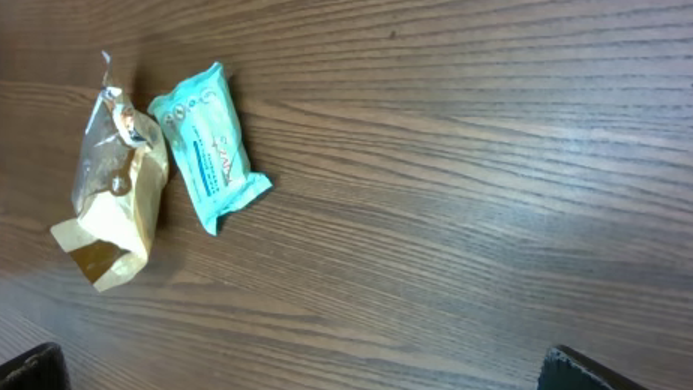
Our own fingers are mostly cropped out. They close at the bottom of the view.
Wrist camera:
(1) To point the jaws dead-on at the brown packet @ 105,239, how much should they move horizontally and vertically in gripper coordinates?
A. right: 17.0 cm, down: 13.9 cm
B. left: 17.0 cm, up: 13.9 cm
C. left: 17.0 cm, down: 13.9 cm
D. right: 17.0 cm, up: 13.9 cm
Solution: C. left: 17.0 cm, down: 13.9 cm
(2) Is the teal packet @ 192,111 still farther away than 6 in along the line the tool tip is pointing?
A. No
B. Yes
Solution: B. Yes
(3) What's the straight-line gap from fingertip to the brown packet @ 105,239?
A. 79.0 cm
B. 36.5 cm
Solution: B. 36.5 cm
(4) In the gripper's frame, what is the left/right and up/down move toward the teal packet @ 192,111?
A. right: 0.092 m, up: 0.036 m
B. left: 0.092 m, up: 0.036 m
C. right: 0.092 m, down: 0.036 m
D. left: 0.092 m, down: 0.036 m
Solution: D. left: 0.092 m, down: 0.036 m
